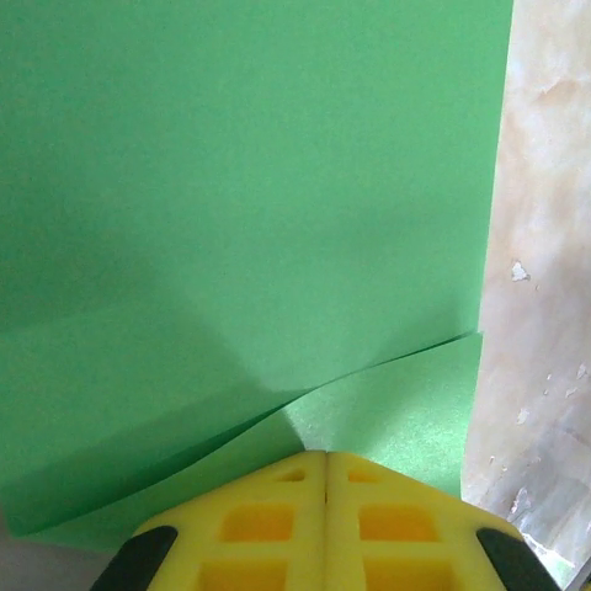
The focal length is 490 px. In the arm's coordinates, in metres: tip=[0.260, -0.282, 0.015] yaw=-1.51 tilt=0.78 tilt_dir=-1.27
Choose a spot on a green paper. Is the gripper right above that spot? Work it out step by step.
Green paper: pixel (399, 413)
Where the gripper would land: (319, 471)
Error right in the picture: about 0.022 m
Error up in the picture: about 0.005 m
Picture right, in the arm's axes = (cos(yaw), sin(yaw)) = (cos(-1.51), sin(-1.51)) = (0.061, -0.998)
Picture up, in the arm's axes = (-sin(yaw), cos(yaw)) = (0.998, 0.061)
Move = error right * picture right + error up * picture up = 0.022 * (0.061, -0.998) + 0.005 * (0.998, 0.061) = (0.006, -0.022) m
New position = tip + move = (0.260, -0.282) + (0.006, -0.022) = (0.266, -0.304) m
Distance to move = sqrt(0.006^2 + (-0.022)^2) = 0.023 m
Lined up (within 0.02 m)? 0.023 >= 0.02, so no
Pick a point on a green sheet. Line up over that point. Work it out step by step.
Green sheet: pixel (213, 208)
Where the gripper would land: (319, 471)
Error right in the picture: about -0.021 m
Error up in the picture: about 0.052 m
Picture right, in the arm's axes = (cos(yaw), sin(yaw)) = (cos(-1.51), sin(-1.51)) = (0.061, -0.998)
Picture up, in the arm's axes = (-sin(yaw), cos(yaw)) = (0.998, 0.061)
Move = error right * picture right + error up * picture up = -0.021 * (0.061, -0.998) + 0.052 * (0.998, 0.061) = (0.051, 0.024) m
New position = tip + move = (0.260, -0.282) + (0.051, 0.024) = (0.311, -0.258) m
Distance to move = sqrt(0.051^2 + 0.024^2) = 0.056 m
Lined up before moving (within 0.02 m)? 0.056 >= 0.02, so no
